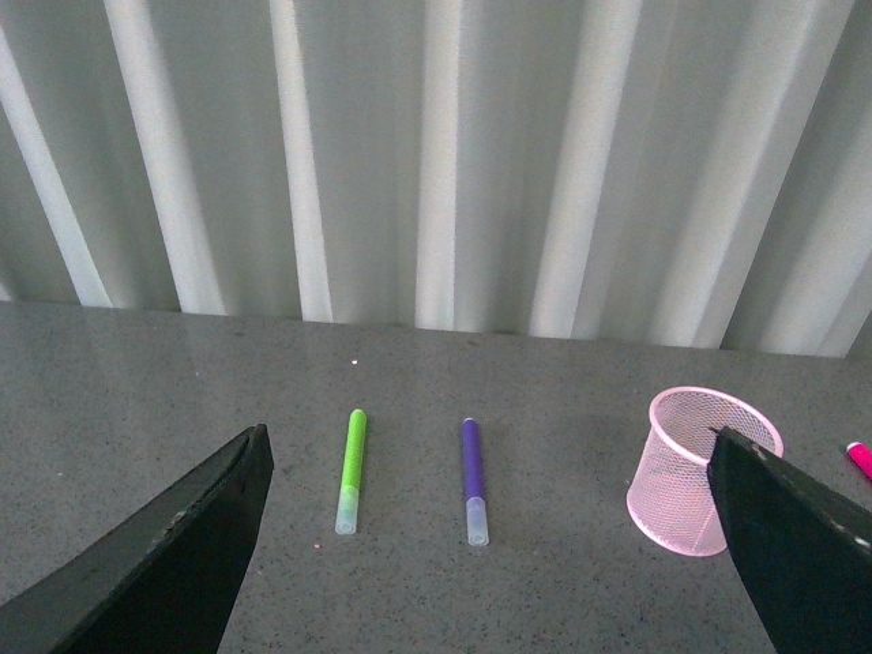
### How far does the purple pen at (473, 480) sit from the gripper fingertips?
Approximately 36.5 cm

